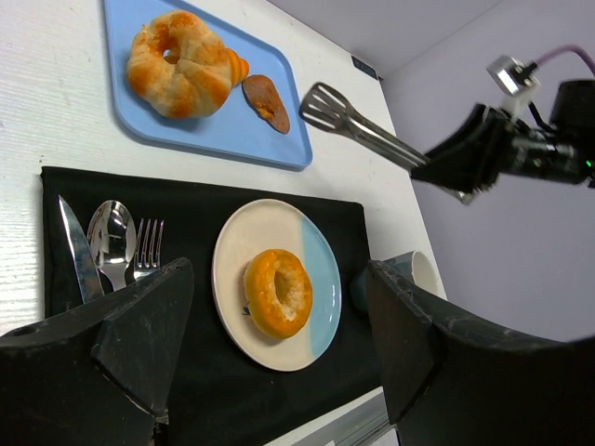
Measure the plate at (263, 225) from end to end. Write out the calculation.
Real size ≈ 20.7 cm
Opposite edges: (265, 200), (287, 370)
Size in pixels = √((287 - 265)² + (370 - 200)²) = 171 px
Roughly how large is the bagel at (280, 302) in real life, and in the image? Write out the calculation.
Real size ≈ 9.5 cm
Opposite edges: (269, 250), (288, 336)
Size in pixels = √((288 - 269)² + (336 - 250)²) = 88 px
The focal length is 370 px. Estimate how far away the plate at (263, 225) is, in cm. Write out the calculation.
Depth = focal length × real size / size in pixels = 370 × 20.7 / 171 = 44.8 cm
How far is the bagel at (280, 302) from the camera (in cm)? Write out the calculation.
Depth = focal length × real size / size in pixels = 370 × 9.5 / 88 = 39.9 cm
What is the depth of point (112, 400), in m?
0.083
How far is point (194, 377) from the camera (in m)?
0.342
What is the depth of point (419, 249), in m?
0.781
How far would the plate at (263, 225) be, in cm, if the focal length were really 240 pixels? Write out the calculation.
Depth = focal length × real size / size in pixels = 240 × 20.7 / 171 = 29.1 cm
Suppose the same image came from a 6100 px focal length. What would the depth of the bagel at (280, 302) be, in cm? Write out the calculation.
Depth = focal length × real size / size in pixels = 6100 × 9.5 / 88 = 658.5 cm
